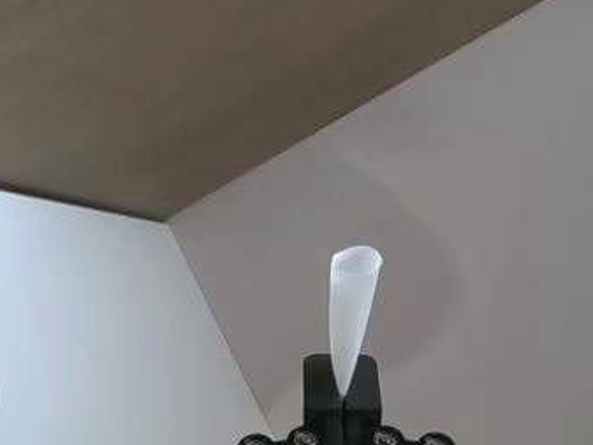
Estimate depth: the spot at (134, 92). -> The depth is 47.3 centimetres.
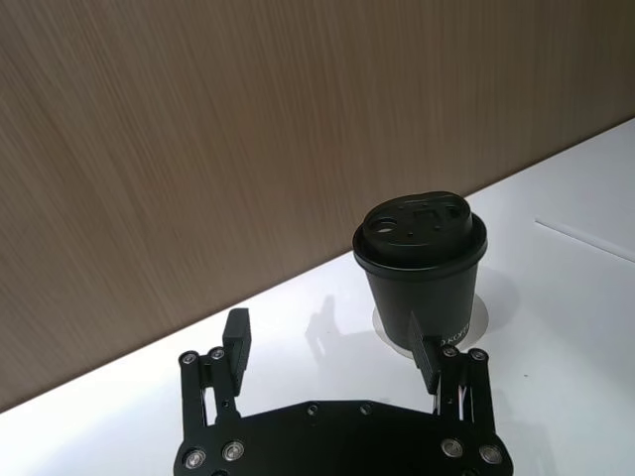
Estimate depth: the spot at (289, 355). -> The depth is 32.5 centimetres.
